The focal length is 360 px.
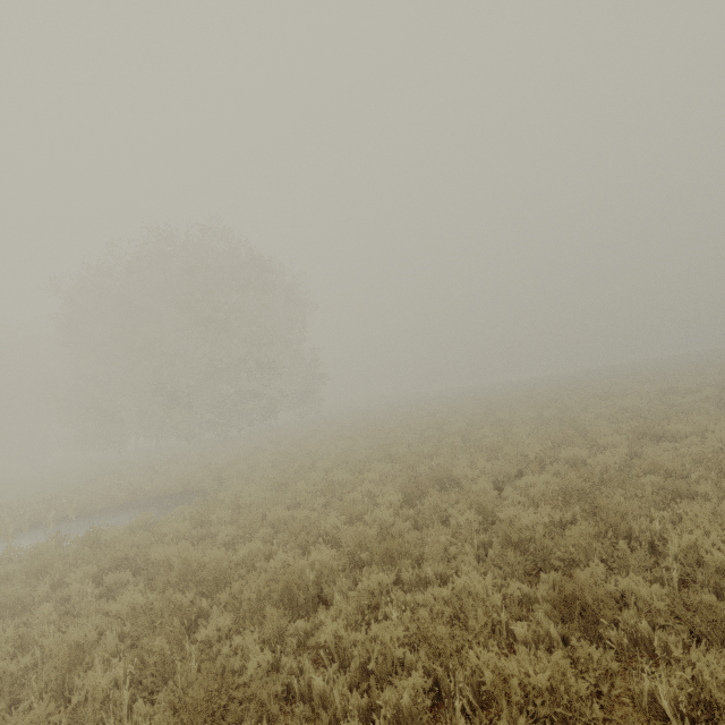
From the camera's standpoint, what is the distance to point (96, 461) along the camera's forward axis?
2975 centimetres

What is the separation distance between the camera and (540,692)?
10.1ft

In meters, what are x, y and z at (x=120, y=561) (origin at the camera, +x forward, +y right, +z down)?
(7.50, -5.00, 4.11)

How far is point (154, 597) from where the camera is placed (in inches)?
209

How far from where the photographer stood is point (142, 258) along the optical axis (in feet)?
92.6

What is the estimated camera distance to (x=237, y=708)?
140 inches

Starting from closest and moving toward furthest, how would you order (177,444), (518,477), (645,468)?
(645,468)
(518,477)
(177,444)

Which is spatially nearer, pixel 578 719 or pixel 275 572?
pixel 578 719

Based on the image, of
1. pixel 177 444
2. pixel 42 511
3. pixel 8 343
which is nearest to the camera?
pixel 42 511

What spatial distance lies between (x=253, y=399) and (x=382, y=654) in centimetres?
2426

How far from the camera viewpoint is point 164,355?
83.6 ft

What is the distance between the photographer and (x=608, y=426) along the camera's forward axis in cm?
1252

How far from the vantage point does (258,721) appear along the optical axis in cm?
343

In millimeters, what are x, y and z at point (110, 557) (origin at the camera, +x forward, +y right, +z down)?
(7301, -5076, 3936)

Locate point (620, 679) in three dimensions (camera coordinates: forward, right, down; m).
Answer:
(3.47, 2.47, 3.03)

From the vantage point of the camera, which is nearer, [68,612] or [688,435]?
[68,612]

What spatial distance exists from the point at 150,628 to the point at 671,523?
302 inches

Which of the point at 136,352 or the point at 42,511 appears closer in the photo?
the point at 42,511

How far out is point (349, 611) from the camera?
455 cm

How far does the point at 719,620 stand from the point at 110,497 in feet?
62.0

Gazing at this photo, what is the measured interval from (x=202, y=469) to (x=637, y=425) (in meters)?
17.9
